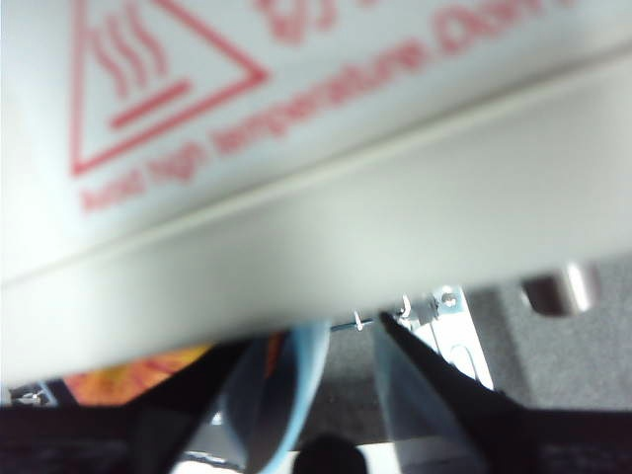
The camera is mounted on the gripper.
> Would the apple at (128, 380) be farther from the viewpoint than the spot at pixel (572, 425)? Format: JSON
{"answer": true}
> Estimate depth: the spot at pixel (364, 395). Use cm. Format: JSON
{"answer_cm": 27}
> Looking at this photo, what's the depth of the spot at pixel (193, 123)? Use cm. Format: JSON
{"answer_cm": 6}
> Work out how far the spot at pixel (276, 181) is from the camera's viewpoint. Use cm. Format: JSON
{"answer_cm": 6}
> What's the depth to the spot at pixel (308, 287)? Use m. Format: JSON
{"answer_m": 0.06}
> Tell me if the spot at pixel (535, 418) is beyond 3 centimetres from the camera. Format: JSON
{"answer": true}
